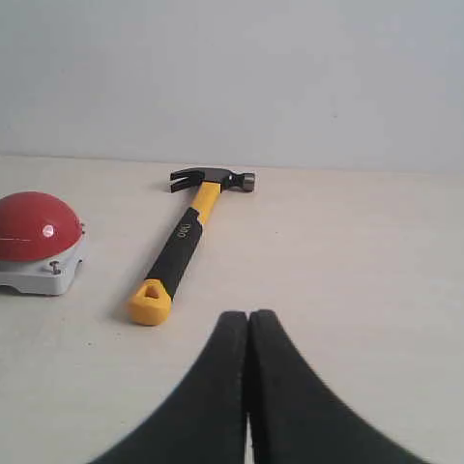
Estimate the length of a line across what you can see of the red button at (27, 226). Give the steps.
Physical size ≈ 8.6 cm
Opposite edges: (23, 293), (30, 191)
Size in pixels = √((30 - 23)² + (293 - 191)²) = 102 px
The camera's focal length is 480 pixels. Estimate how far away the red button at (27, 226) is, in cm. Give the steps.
Distance = focal length · physical size / size in pixels = 480 · 8.6 / 102 = 40.5 cm
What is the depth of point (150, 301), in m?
0.377
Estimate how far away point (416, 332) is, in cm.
39.3
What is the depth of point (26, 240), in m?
0.381
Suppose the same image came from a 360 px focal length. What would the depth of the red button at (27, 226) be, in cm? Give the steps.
Distance = focal length · physical size / size in pixels = 360 · 8.6 / 102 = 30.4 cm
